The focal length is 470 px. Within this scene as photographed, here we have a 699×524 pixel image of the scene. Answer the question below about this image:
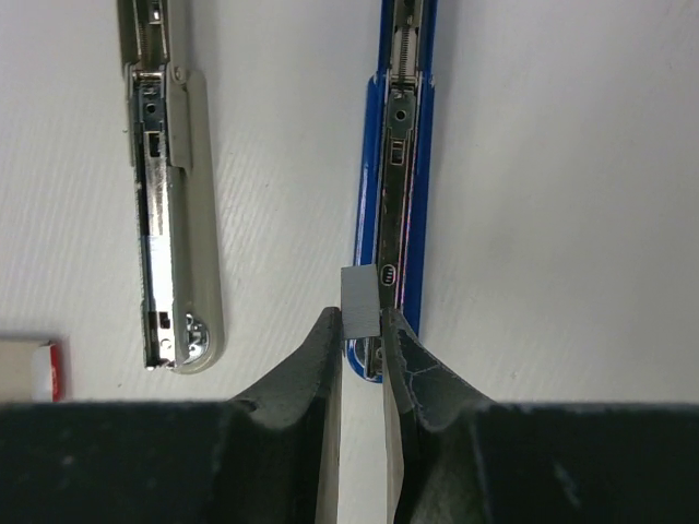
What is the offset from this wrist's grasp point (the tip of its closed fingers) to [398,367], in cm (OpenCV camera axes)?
(0.5, 0.4, -5.5)

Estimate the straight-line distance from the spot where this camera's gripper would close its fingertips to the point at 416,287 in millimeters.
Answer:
87

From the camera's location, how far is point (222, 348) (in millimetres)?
253

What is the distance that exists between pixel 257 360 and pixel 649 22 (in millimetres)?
257

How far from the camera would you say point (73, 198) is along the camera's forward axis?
24.9cm

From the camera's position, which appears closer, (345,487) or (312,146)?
(312,146)

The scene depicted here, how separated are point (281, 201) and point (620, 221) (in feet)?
0.56

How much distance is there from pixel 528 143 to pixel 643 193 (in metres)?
0.06

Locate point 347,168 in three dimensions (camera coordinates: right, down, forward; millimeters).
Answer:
(-1, -47, 238)

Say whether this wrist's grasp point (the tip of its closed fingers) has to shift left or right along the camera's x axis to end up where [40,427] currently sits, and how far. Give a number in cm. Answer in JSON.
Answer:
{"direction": "left", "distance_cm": 2.6}

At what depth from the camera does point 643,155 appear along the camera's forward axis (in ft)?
0.74

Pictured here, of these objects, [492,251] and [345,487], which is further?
[345,487]

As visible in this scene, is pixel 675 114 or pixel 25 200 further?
pixel 25 200

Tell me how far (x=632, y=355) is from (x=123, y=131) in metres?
0.29

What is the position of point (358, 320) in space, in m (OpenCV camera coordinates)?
(0.003, 0.018, 0.144)

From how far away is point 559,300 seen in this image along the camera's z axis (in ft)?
0.78

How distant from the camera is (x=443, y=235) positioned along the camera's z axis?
0.24 meters

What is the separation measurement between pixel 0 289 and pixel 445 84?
25.7cm

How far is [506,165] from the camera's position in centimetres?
23.2

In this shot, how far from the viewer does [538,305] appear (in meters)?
0.24

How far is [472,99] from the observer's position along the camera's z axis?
228 mm

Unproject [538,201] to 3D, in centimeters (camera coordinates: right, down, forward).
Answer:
(9.5, -3.0, 23.3)

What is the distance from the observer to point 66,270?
0.837ft

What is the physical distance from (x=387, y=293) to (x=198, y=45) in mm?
152

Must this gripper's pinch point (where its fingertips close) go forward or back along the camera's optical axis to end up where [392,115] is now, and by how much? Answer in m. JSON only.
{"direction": "forward", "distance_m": 0.055}
